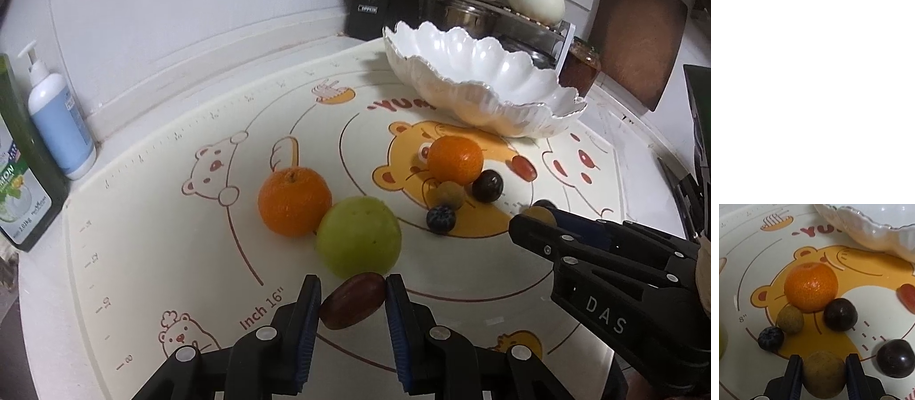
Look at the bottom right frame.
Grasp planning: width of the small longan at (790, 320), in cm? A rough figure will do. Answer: 2 centimeters
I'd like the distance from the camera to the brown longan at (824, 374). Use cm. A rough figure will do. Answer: 11 centimeters
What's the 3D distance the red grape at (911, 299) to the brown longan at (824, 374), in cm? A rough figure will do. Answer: 11 centimeters
